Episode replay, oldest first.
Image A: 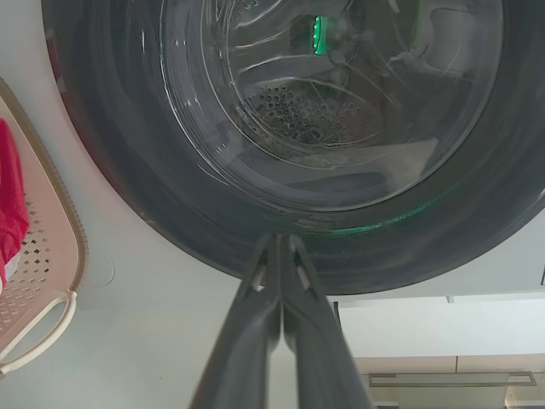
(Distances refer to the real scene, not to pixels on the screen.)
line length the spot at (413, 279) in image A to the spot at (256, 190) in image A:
16 cm
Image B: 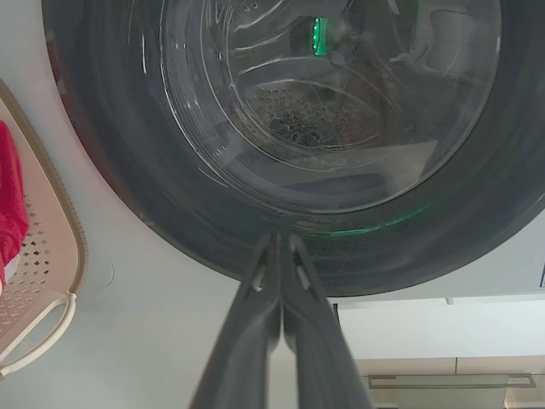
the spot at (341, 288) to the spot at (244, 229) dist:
11 cm
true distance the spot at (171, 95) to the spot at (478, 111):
25 cm
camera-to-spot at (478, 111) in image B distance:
28 cm
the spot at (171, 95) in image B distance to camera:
30 cm
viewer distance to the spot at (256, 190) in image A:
34 cm
